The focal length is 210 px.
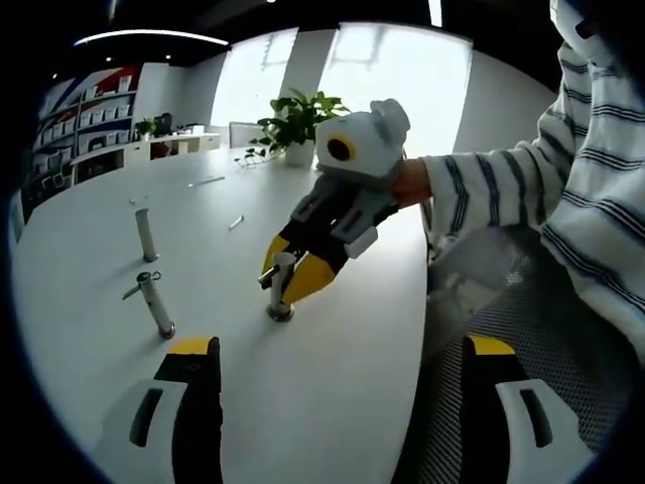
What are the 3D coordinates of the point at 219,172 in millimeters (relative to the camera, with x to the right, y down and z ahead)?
(-381, -239, 583)

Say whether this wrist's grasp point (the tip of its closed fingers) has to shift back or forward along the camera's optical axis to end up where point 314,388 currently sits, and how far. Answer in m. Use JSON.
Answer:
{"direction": "forward", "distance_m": 0.022}

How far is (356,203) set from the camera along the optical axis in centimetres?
19.4

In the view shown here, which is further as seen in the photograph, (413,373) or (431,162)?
(431,162)

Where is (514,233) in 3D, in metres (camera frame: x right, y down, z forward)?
(0.247, -0.019, 0.223)

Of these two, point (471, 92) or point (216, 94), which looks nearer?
point (471, 92)

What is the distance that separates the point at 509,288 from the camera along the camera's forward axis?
198 mm

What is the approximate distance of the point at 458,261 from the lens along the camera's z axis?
0.987 ft

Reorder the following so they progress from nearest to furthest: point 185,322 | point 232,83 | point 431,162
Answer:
point 185,322, point 431,162, point 232,83

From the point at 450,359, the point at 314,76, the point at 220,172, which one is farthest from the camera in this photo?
the point at 314,76

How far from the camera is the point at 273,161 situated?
2.902ft

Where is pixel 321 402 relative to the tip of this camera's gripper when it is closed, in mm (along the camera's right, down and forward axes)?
(-15, 56, 12)

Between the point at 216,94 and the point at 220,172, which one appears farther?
the point at 216,94

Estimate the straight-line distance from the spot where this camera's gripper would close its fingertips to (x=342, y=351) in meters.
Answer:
0.068

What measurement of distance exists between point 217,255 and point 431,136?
8.073 ft

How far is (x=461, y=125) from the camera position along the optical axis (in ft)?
5.858

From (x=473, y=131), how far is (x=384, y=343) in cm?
252.2

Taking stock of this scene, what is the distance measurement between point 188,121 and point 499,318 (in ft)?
18.449

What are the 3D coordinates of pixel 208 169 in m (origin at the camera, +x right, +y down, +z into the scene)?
(-0.440, -0.263, 0.596)

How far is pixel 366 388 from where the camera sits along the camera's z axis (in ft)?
0.476

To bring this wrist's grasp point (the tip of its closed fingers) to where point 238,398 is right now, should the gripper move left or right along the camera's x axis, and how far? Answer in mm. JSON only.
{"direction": "left", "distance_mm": 74}

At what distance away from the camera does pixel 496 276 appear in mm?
229

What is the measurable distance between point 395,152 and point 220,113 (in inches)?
173.79

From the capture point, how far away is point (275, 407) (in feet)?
0.379

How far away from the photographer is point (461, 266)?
291 mm

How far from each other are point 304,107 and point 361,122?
0.810 metres

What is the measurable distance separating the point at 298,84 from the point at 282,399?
3.193 m
